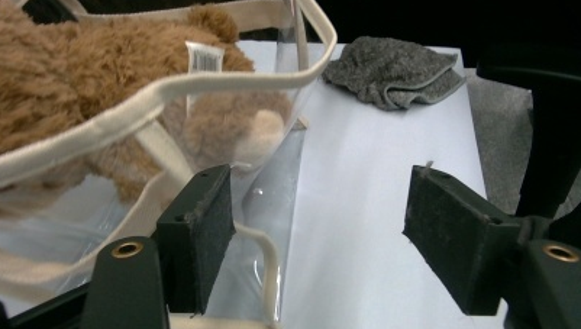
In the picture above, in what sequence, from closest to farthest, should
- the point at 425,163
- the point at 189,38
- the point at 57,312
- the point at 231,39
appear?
the point at 57,312 < the point at 189,38 < the point at 231,39 < the point at 425,163

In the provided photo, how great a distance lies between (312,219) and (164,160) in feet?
0.650

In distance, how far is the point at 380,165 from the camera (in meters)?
0.347

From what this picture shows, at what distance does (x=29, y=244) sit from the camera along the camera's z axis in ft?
1.032

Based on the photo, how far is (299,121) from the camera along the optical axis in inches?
16.28

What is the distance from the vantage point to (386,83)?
420 mm

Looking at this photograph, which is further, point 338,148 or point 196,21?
point 338,148

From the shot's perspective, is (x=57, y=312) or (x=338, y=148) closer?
(x=57, y=312)

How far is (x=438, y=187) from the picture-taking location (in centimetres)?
8.6

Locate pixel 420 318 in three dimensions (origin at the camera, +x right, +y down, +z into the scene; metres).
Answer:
(0.100, 0.118, 0.238)

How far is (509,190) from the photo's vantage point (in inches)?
43.39

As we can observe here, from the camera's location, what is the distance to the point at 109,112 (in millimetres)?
120

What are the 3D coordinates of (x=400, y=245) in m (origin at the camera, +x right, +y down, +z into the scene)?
(0.099, 0.073, 0.280)

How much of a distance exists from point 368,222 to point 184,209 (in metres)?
0.249

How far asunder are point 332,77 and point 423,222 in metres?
0.370

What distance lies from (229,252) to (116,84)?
169 mm

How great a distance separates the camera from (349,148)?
37.0cm
